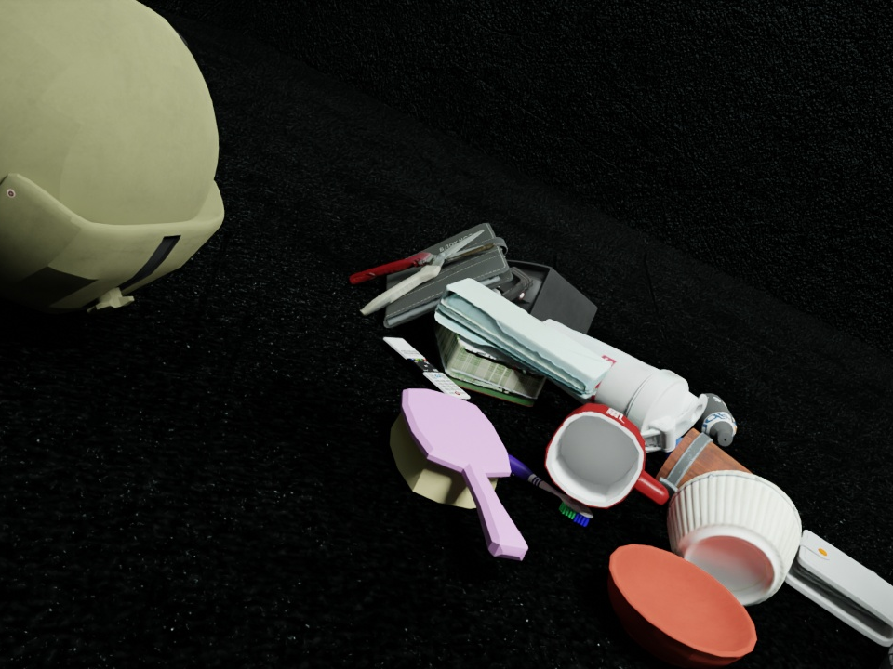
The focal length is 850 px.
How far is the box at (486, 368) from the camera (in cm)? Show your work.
Edges: (434, 334), (542, 389)
True size across the line of sight ≈ 14.5 cm
Size in pixels = sqrt((542 - 434)^2 + (389 - 334)^2) = 121 px
Depth = focal length * true size / size in pixels = 850 * 14.5 / 121 = 101.9 cm
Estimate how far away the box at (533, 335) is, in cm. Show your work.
Edges: (444, 295), (600, 383)
True size across the line of sight ≈ 19.7 cm
Size in pixels = sqrt((600 - 444)^2 + (383 - 295)^2) = 179 px
Depth = focal length * true size / size in pixels = 850 * 19.7 / 179 = 93.5 cm
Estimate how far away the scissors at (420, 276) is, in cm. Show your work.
Edges: (350, 279), (488, 225)
True size across the line of sight ≈ 18.2 cm
Size in pixels = sqrt((488 - 350)^2 + (279 - 225)^2) = 148 px
Depth = focal length * true size / size in pixels = 850 * 18.2 / 148 = 104.5 cm
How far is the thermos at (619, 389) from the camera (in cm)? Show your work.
Edges: (546, 319), (682, 436)
True size across the line of sight ≈ 21.7 cm
Size in pixels = sqrt((682 - 546)^2 + (436 - 319)^2) = 179 px
Depth = focal length * true size / size in pixels = 850 * 21.7 / 179 = 103.0 cm
